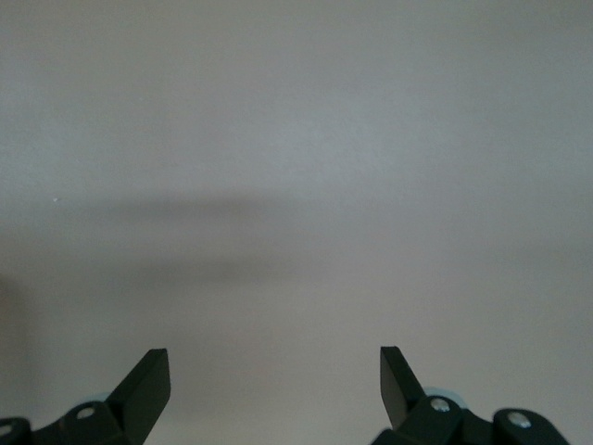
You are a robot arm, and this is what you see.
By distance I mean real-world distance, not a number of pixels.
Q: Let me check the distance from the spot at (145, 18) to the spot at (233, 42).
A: ~11.3 centimeters.
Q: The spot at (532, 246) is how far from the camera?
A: ~52.4 centimeters.
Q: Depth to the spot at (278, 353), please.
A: ~52.7 centimeters.
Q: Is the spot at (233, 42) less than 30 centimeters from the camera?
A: No.
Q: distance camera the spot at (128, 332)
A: ~50.9 centimeters.
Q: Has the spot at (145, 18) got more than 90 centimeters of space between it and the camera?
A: No.
